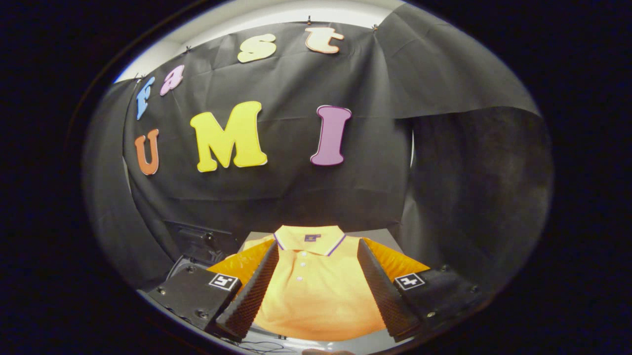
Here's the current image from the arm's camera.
How far away does the pale table at (380, 237) sit from the point where this was shot?
[A] 67.1 cm
[B] 17.9 cm
[C] 34.7 cm

[C] 34.7 cm

If you measured from the camera, would the spot at (320, 163) or the spot at (401, 113) be closer?
[A] the spot at (401, 113)
[B] the spot at (320, 163)

[A] the spot at (401, 113)

How far away from the viewer does the spot at (246, 231) sit?
[A] 145.5 cm
[B] 76.3 cm

[B] 76.3 cm

Give me the range from the camera to the spot at (299, 158).
[A] 42.8 cm
[B] 99.2 cm
[C] 65.2 cm
[D] 150.9 cm

[C] 65.2 cm

Depth reading at the spot at (369, 215)?
[A] 72.7 cm
[B] 27.7 cm
[C] 44.9 cm

[A] 72.7 cm

At what distance from the camera does the spot at (341, 73) appear?
[A] 209.4 cm
[B] 26.1 cm
[C] 104.6 cm
[D] 52.2 cm

[D] 52.2 cm

